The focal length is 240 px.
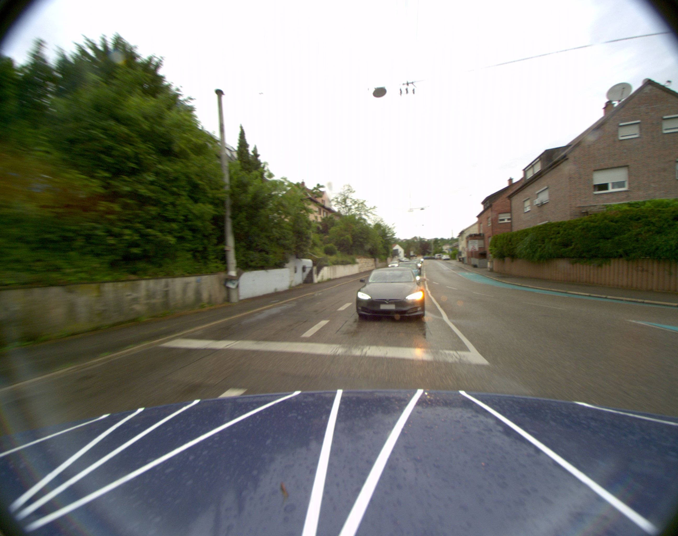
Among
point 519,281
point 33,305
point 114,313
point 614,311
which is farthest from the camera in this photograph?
point 519,281

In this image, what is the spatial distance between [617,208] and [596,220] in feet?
6.42

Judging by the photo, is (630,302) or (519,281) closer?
(630,302)

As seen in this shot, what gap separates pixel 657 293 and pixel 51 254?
2342 centimetres

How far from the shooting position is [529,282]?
689 inches

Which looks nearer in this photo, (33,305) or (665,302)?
(33,305)

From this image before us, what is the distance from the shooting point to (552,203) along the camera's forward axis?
19.2 meters

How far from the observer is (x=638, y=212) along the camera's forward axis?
12.1 m

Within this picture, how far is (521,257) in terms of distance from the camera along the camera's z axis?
19.0 m

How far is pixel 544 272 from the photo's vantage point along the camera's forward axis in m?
17.1

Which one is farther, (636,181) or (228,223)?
(636,181)

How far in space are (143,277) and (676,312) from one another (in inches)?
727

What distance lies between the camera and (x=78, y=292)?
5895 millimetres

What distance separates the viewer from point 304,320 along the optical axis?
7.57 meters

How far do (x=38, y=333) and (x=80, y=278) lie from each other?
5.09 ft

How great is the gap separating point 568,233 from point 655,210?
3.84 metres

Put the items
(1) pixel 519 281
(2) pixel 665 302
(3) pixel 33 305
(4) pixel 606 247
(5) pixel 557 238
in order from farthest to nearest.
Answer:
1. (1) pixel 519 281
2. (5) pixel 557 238
3. (4) pixel 606 247
4. (2) pixel 665 302
5. (3) pixel 33 305

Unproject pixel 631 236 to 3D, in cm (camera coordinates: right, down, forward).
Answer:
(1480, -172, 1211)

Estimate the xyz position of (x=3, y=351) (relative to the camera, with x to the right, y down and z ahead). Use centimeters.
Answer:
(-674, 161, 476)

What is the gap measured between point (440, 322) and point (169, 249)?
28.4 ft

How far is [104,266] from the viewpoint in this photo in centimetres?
650

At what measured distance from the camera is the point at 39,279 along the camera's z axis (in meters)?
5.60

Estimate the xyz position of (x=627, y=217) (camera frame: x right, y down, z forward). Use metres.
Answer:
(14.79, -2.73, 12.28)
